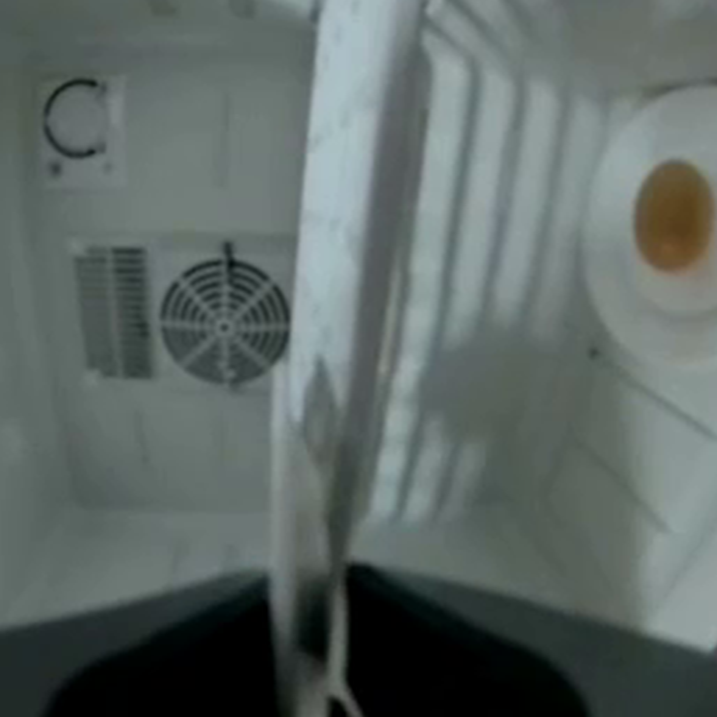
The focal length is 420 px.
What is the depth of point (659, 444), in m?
0.199
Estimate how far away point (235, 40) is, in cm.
19.5
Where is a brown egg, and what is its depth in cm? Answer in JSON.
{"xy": [687, 216], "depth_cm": 16.2}
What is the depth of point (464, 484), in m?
0.339
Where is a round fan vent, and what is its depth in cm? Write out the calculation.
Location: (224, 311)
Opposite edges: (181, 364), (269, 275)
Span in pixels = sqrt((269 - 181)^2 + (364 - 275)^2) = 125 px
Actual span: about 8.0 cm
Depth = focal length * actual span / span in pixels = 420 * 8.0 / 125 = 26.9 cm
